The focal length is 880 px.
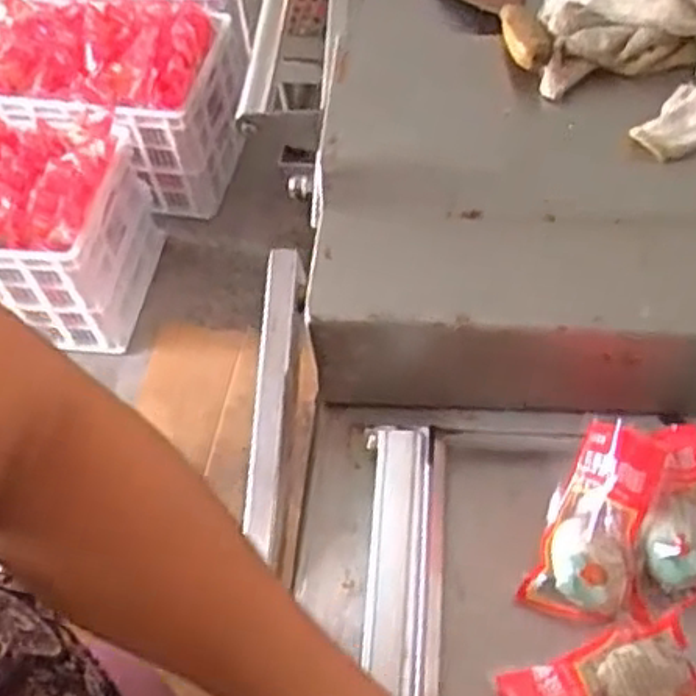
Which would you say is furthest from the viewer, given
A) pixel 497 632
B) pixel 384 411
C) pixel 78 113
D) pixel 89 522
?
pixel 78 113

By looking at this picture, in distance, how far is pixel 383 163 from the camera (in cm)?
60.8

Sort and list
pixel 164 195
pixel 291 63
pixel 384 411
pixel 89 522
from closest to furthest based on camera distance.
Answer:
pixel 89 522
pixel 384 411
pixel 291 63
pixel 164 195

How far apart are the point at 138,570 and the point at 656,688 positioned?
0.30 m

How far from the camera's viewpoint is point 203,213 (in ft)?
5.83

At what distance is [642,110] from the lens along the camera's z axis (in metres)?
0.60

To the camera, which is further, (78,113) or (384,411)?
(78,113)

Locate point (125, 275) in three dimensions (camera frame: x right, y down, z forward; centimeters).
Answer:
(-40.0, -12.9, 164.8)

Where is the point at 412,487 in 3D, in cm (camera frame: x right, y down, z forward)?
(4.3, 9.2, 57.4)

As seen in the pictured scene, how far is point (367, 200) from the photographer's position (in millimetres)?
615

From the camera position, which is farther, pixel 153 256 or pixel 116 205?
pixel 153 256

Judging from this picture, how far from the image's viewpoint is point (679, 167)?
0.59 meters

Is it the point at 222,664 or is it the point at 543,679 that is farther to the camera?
the point at 543,679

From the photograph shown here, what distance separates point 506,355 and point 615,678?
212 millimetres

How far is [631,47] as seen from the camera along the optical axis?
2.032 ft

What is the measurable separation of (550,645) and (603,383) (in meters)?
0.18

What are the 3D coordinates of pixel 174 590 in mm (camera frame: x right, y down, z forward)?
(-69, 96, 350)

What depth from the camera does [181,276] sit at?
171.3cm

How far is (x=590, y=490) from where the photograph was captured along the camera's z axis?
0.52 metres

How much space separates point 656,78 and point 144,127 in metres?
1.18

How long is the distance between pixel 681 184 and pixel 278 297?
0.29m

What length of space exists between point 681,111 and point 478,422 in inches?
9.99

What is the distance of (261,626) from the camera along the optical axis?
353 mm
